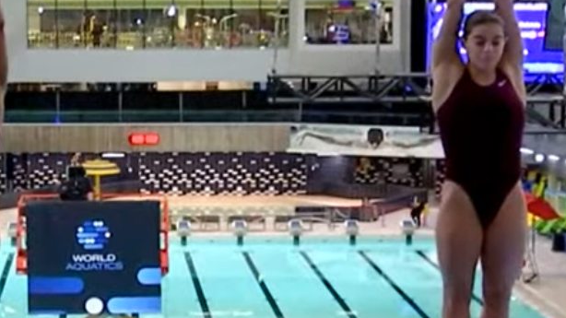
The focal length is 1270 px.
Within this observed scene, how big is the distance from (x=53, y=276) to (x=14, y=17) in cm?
1874

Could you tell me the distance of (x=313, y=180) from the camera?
1154 inches

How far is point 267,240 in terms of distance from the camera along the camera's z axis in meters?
23.0

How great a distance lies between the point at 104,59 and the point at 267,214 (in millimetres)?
6081

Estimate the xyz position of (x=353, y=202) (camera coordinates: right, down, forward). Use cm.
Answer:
(151, 93, 2732)

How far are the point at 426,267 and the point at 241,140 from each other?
7179mm

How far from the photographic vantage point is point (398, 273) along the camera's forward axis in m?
20.1

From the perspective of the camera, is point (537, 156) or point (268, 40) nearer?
point (537, 156)

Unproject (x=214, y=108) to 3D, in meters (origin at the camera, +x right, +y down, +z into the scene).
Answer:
(-1.59, -1.17, 29.33)

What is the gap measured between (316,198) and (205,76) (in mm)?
3739

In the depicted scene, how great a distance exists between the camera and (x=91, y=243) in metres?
10.6

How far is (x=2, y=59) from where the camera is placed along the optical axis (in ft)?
15.0

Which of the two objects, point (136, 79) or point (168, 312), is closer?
point (168, 312)

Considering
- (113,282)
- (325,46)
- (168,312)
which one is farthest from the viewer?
(325,46)

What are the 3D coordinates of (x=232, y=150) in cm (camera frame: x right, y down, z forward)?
(-106, -18, 2678)

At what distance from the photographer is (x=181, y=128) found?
26.6 metres

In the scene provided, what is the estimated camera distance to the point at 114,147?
1049 inches

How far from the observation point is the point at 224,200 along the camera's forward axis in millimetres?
28183

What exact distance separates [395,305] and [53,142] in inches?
445

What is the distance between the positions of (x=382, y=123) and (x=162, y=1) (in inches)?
263

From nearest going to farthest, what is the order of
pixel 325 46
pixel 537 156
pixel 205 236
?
pixel 537 156
pixel 205 236
pixel 325 46

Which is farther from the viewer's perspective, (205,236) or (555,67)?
(205,236)

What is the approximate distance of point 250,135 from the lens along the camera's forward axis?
26558 millimetres
